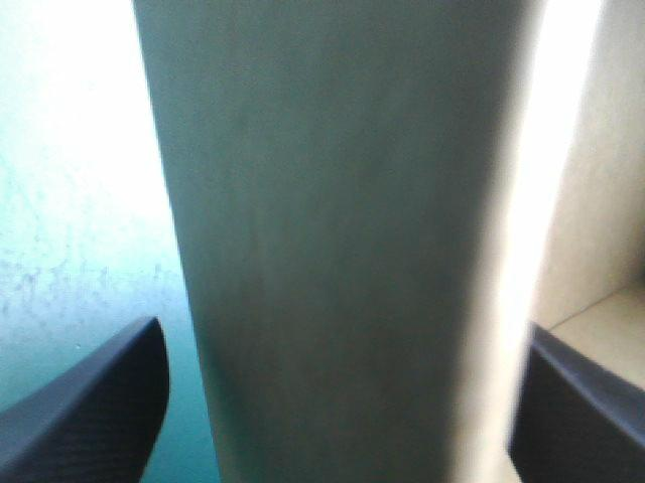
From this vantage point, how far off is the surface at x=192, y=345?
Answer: about 31.5 cm
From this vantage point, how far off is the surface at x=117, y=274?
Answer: about 30.3 cm
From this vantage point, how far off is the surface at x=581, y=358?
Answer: about 9.1 cm
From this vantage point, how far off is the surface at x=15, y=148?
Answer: about 29.5 cm
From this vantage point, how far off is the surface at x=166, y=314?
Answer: about 31.1 cm
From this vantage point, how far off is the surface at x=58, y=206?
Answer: about 29.8 cm
